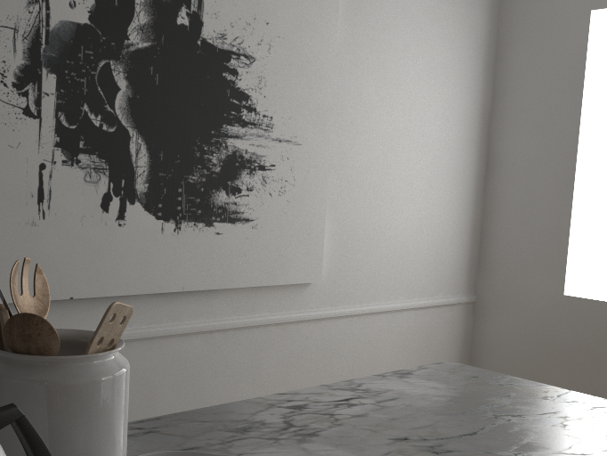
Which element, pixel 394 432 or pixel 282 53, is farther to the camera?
pixel 282 53

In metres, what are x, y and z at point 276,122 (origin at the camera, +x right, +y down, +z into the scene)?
(-0.10, -0.38, 2.88)

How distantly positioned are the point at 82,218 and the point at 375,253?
4.72 feet

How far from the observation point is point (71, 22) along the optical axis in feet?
7.49

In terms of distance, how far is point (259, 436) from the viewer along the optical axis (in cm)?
126

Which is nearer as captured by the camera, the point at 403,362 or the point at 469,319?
the point at 403,362

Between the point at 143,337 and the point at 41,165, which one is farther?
the point at 143,337

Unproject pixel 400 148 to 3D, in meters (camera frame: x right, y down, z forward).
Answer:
(0.42, -0.34, 3.47)

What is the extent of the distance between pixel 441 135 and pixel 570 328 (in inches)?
41.2

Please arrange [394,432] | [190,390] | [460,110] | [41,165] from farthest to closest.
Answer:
1. [460,110]
2. [190,390]
3. [41,165]
4. [394,432]

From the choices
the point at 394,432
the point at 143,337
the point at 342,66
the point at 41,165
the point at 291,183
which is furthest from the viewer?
the point at 342,66

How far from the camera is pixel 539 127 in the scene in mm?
3750

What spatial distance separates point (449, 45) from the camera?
3647mm

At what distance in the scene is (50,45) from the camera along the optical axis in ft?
7.35

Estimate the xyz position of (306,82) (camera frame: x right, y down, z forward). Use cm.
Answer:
(1, -54, 297)

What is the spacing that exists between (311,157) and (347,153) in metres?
0.25

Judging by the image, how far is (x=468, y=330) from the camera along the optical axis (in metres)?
3.97

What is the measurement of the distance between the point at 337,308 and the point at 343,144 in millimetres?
668

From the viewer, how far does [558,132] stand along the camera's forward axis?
3.68 m

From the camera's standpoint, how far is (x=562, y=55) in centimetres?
367

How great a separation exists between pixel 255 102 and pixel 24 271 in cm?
190

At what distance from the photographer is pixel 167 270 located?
2.59 meters

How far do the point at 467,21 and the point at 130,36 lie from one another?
73.3 inches
